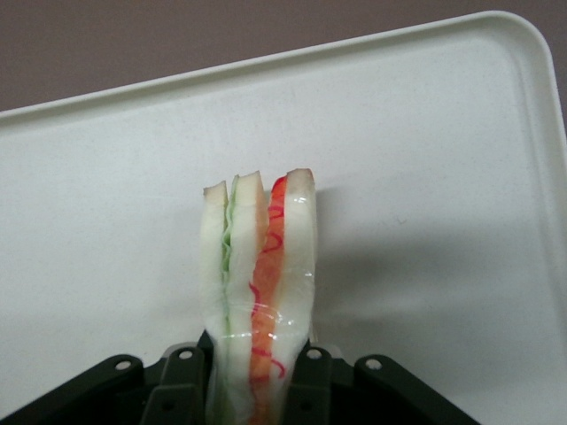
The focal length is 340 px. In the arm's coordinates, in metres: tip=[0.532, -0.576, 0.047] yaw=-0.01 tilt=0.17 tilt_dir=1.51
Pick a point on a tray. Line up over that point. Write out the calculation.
Tray: pixel (426, 128)
Spot straight below the gripper: (260, 327)
Offset right in the image ≈ 0.097 m
Offset up in the image ≈ 0.104 m
Image right, in the arm's axes = (cos(yaw), sin(yaw)) = (cos(-0.01), sin(-0.01)) = (1.000, -0.010)
Image up, in the arm's axes = (-sin(yaw), cos(yaw)) = (0.010, 1.000)
Move = offset right * image right + offset up * image up = 0.097 * (1.000, -0.010) + 0.104 * (0.010, 1.000) = (0.098, 0.103) m
Goal = tip + move = (0.532, -0.576) + (0.098, 0.103) = (0.630, -0.473) m
Distance to move = sqrt(0.098^2 + 0.103^2) = 0.142 m
Lined up already (within 0.02 m)? 0.142 >= 0.02, so no
